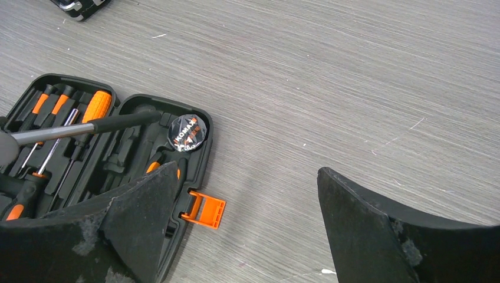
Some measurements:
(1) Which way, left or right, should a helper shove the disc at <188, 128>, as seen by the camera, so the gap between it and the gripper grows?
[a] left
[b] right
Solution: a
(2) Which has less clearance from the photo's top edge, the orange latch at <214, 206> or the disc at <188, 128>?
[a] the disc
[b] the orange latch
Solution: a
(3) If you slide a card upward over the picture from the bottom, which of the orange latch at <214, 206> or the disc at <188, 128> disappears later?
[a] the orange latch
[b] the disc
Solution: b
